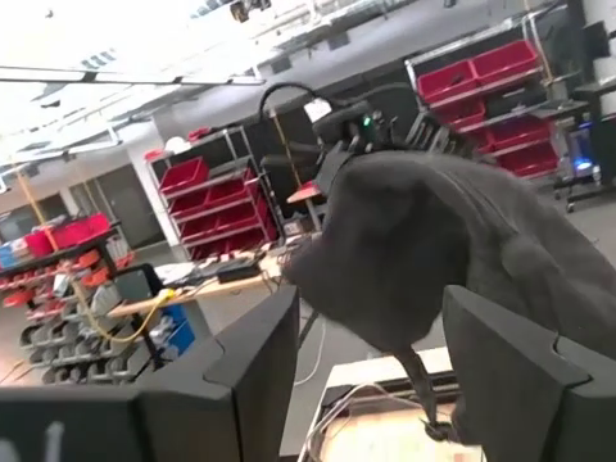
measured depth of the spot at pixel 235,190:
5.87 m.
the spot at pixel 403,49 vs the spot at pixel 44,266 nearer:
The spot at pixel 44,266.
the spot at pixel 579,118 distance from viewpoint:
4.05 m.
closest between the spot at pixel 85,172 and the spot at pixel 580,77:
The spot at pixel 580,77.
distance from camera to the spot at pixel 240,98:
5.75 m.
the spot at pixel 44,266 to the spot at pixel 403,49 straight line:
4.39 m.
